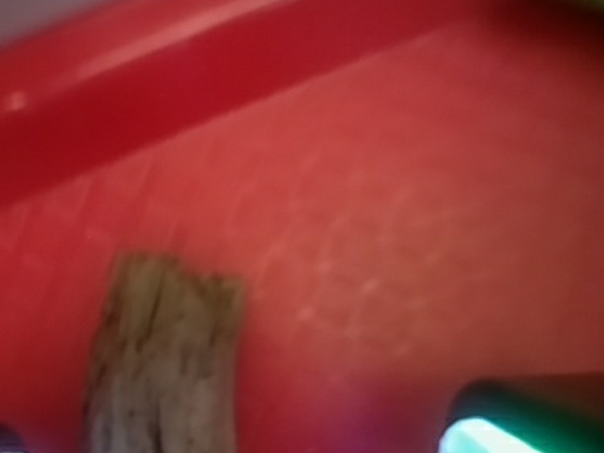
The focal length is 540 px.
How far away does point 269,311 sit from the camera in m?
0.09

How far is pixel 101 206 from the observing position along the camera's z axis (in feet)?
0.29

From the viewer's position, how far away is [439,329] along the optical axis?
0.09 meters

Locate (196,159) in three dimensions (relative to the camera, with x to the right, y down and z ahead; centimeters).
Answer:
(-1.8, -1.2, 9.3)

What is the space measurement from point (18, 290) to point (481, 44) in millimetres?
94

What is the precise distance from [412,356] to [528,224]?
0.03m

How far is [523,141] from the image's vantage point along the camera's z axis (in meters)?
0.10

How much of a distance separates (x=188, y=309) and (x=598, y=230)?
0.07m

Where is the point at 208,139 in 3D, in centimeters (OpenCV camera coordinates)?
(-1.6, -1.5, 9.4)

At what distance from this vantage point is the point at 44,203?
0.09 m

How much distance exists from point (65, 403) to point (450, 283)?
69 millimetres

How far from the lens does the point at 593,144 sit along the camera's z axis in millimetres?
101

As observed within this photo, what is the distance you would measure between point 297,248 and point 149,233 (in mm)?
25

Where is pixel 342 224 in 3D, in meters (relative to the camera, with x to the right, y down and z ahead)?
(0.007, 0.000, 0.094)

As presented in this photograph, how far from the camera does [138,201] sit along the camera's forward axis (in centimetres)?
9.1

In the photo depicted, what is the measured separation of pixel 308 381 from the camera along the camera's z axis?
0.09 metres

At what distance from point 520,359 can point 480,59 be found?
0.179ft

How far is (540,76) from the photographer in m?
0.10
